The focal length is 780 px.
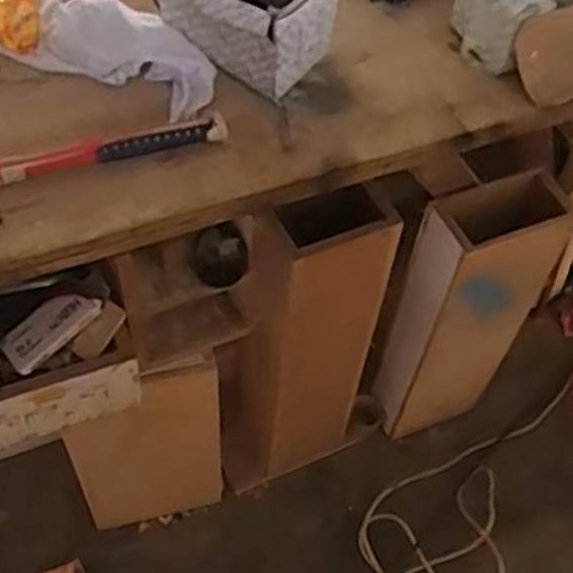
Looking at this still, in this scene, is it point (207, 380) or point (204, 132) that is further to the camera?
point (207, 380)

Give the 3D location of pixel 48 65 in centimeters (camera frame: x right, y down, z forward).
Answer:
(-30.0, -26.9, 104.1)

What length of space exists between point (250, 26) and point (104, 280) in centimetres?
33.8

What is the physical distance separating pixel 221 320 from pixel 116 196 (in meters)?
0.275

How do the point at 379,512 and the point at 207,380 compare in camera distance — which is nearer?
the point at 207,380

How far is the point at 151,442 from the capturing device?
4.333ft

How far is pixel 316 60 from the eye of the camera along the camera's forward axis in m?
1.034

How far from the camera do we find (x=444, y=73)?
1.048 m

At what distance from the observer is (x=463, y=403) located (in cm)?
159.2

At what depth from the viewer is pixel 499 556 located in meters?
1.390

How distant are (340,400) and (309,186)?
57.1 cm

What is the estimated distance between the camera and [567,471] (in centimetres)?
159.4

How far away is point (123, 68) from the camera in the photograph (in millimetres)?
1017

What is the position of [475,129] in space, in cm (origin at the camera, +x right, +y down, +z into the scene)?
(23.1, -18.4, 101.1)

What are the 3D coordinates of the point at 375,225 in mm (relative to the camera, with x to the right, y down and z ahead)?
(119, -75, 1083)

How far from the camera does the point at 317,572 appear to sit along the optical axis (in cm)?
140.4

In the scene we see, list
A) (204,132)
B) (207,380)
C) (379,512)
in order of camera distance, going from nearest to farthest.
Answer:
1. (204,132)
2. (207,380)
3. (379,512)

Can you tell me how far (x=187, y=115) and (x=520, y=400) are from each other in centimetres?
106.5

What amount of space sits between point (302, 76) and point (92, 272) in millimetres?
355

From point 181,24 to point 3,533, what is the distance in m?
0.969

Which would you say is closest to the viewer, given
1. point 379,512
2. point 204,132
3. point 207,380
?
point 204,132

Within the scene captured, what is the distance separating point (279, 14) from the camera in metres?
0.907
